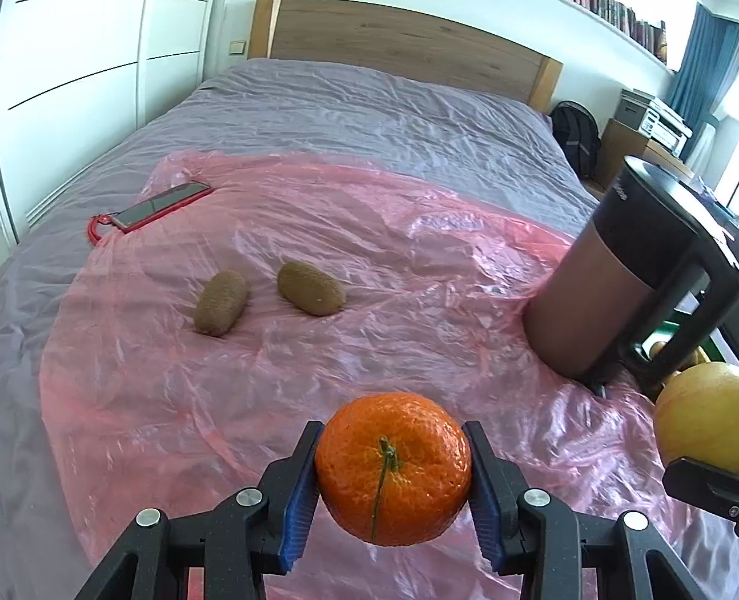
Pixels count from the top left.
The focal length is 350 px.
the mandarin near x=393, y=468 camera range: 3 inches
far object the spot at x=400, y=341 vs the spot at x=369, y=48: the spot at x=369, y=48
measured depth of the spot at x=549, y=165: 43 inches
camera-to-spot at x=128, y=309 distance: 11 inches
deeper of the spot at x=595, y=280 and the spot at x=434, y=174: the spot at x=434, y=174
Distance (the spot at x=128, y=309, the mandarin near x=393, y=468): 13 inches
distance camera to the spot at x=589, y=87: 56 inches
